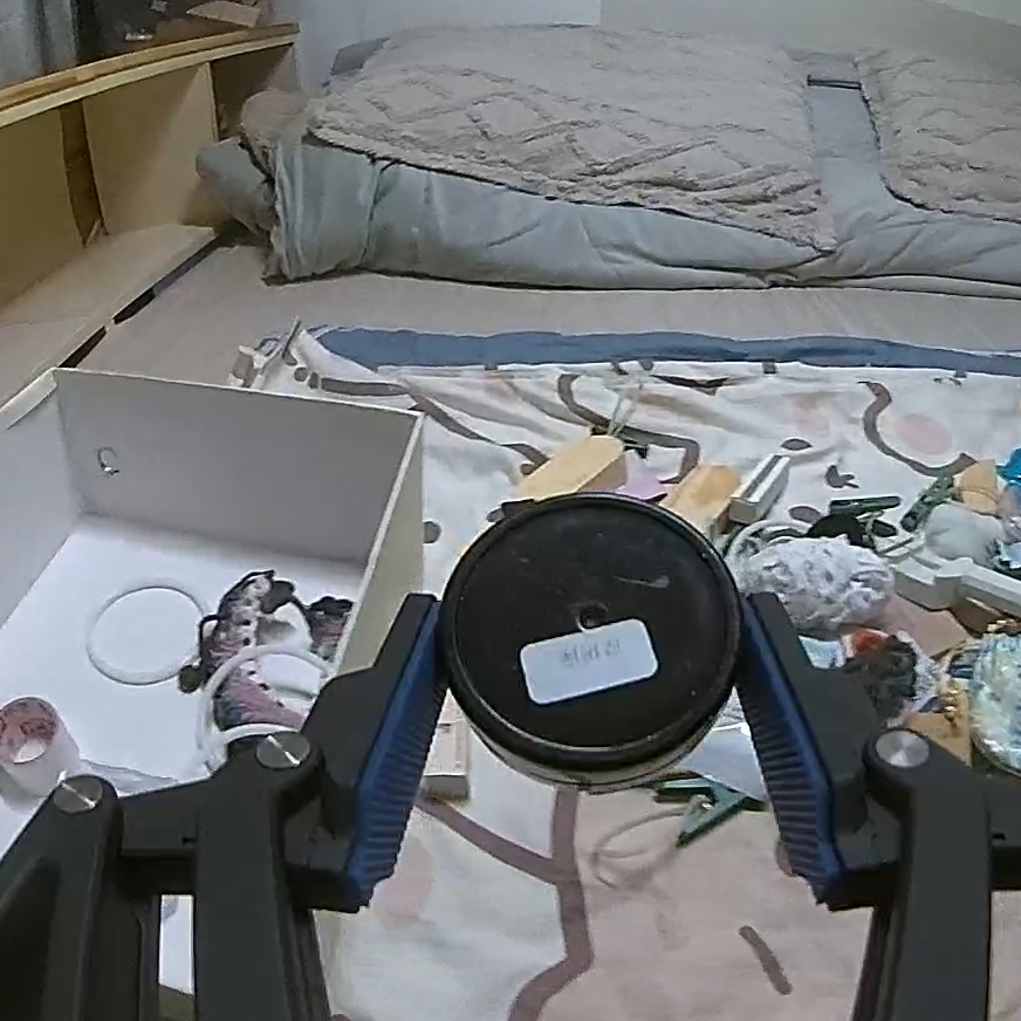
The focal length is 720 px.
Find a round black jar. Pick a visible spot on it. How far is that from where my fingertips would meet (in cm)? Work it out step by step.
Where the fingertips would meet: pixel (585, 618), depth: about 13.1 cm
Round black jar: pixel (589, 636), depth: about 10.5 cm
Forward = object depth - fingertip depth = 10.5 - 13.1 = -2.6 cm
Right of the fingertips: about 0.1 cm
Down from the fingertips: about -0.4 cm
Total distance = sqrt(forward^2 + right^2 + down^2) = sqrt((-2.6)^2 + 0.1^2 + (-0.4)^2) = 2.6 cm
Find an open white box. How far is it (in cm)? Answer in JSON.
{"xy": [241, 449], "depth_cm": 38.6}
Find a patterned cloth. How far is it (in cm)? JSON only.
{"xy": [593, 975], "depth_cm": 22.4}
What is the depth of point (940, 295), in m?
0.86
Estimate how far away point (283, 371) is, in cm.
56.0
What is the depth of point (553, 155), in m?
0.84
